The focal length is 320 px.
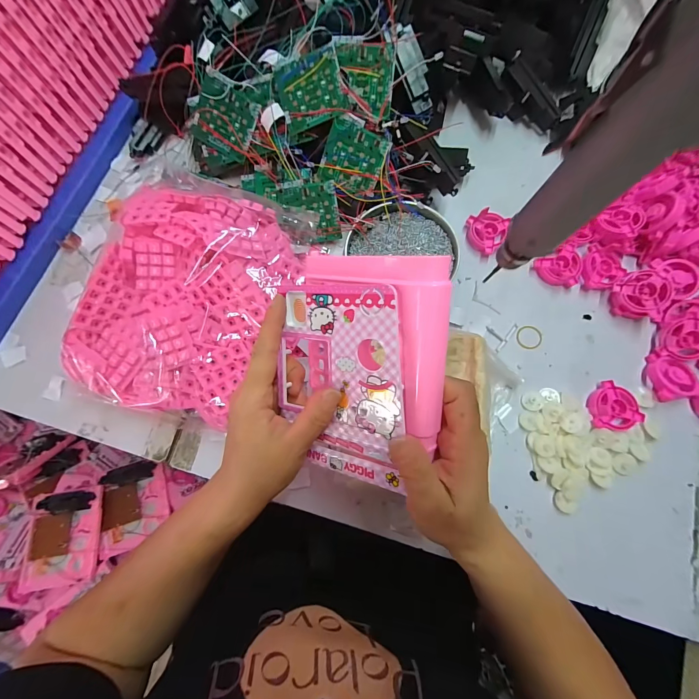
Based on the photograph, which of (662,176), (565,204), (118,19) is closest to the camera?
(565,204)

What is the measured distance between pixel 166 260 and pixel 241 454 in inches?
9.48

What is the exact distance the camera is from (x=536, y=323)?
396mm

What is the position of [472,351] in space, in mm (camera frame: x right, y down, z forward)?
(136, 2, 359)

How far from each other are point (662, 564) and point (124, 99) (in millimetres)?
869

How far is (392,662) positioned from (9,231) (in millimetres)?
589

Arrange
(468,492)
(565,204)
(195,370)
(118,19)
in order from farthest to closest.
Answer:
1. (118,19)
2. (195,370)
3. (468,492)
4. (565,204)

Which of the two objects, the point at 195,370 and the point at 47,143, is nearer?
the point at 195,370

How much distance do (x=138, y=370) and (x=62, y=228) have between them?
0.25 m

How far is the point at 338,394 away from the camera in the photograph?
23.0 cm

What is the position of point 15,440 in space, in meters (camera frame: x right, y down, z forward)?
(-0.821, 0.224, 0.794)

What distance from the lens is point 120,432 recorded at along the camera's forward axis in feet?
1.24

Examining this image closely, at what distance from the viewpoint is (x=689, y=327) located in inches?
14.20

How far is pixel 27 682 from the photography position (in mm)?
231

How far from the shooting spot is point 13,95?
1.163 feet

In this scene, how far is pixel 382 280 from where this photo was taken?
20.7cm

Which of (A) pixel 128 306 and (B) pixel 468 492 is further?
(A) pixel 128 306

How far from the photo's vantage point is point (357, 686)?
0.20m

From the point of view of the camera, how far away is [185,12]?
1.411ft

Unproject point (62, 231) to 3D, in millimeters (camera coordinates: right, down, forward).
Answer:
(-374, -154, 421)

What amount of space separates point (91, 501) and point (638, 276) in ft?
3.16

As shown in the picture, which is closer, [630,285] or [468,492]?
[468,492]

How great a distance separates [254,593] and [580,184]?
0.47 metres
